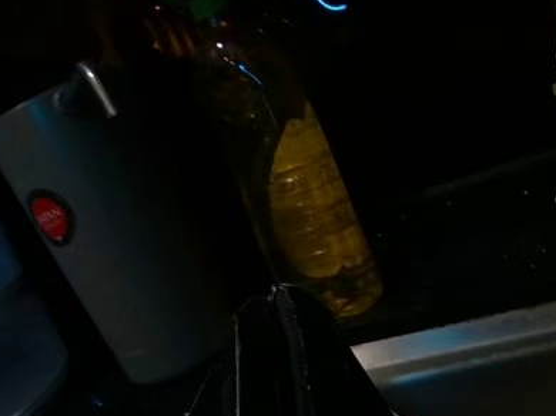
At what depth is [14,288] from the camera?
517mm

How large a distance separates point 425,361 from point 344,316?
0.079 meters

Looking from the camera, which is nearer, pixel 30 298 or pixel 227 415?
pixel 227 415

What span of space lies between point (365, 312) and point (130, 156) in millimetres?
219

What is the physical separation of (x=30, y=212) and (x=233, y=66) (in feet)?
0.646

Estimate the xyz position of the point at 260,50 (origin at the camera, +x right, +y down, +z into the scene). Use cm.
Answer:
(-1.4, -11.4, 41.9)

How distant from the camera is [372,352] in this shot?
16.55 inches

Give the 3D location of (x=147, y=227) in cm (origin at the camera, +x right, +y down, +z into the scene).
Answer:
(-10.2, 1.4, 44.1)

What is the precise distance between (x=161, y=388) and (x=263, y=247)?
0.478ft

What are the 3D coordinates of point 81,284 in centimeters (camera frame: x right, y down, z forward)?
(-16.1, 6.2, 45.8)

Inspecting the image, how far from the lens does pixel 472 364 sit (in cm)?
39.5

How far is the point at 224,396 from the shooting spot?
76 millimetres

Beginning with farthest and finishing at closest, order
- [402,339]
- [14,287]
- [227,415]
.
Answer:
[14,287], [402,339], [227,415]

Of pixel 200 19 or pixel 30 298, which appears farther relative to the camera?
pixel 30 298

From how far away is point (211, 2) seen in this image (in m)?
0.414

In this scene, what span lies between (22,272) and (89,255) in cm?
16.3

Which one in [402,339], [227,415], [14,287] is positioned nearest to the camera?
[227,415]

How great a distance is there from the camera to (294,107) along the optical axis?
429mm

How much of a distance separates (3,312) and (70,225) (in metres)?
0.130

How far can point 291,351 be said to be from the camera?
8.0cm

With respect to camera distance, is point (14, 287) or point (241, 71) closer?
point (241, 71)

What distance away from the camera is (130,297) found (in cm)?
44.8

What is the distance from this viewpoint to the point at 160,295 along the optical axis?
17.71 inches
